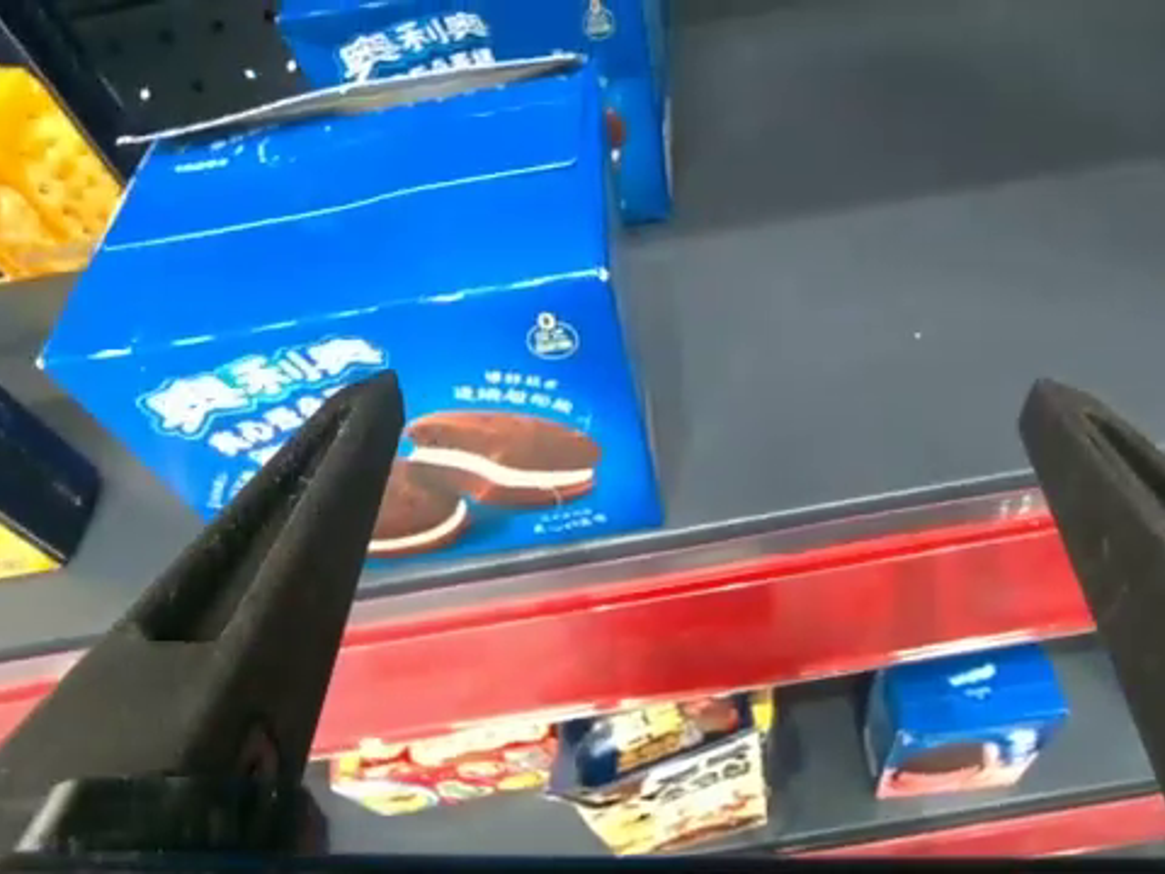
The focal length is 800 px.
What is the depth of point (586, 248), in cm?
14.6
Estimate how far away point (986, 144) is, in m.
0.284
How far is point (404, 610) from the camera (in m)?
0.198
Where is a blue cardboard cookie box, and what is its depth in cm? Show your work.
Pixel: (399, 316)
Opposite edges: (60, 384), (614, 299)
Span in pixels = √((614 − 60)² + (384 − 299)²) = 560 px
Actual span ≈ 10.7 cm
Distance = focal length × actual span ÷ span in pixels = 800 × 10.7 ÷ 560 = 15.3 cm
